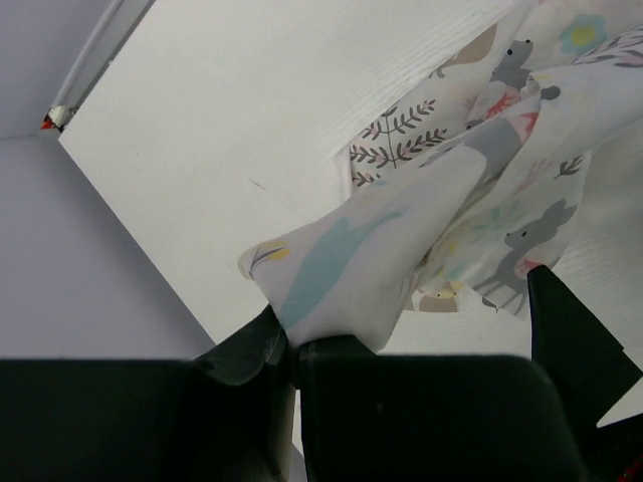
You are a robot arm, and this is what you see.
Question: Order the point at column 356, row 296 and the point at column 52, row 112 by distance to the camera: which is closest?
Options: the point at column 356, row 296 | the point at column 52, row 112
Answer: the point at column 356, row 296

Question: What's the camera's distance to the point at column 379, row 71?
Options: 201 mm | 316 mm | 128 mm
Answer: 316 mm

Question: Estimate the distance from the camera to the point at column 362, row 158.
Options: 181 mm | 348 mm
Answer: 348 mm

Question: Distance, the point at column 52, row 112 to the point at column 284, row 210?
Options: 148 mm | 324 mm | 711 mm
Answer: 324 mm

Question: Say how much deeper the point at column 214, row 286 sits than the point at column 284, row 210.
Options: 76 mm | 135 mm
Answer: 76 mm

Question: Give the depth of the point at column 117, row 83 relative to the camera.
Options: 1028 mm | 415 mm | 654 mm | 264 mm
Answer: 415 mm

Question: The point at column 379, row 71 to the point at column 214, row 286, how far?
Options: 301 mm | 144 mm
Answer: 301 mm

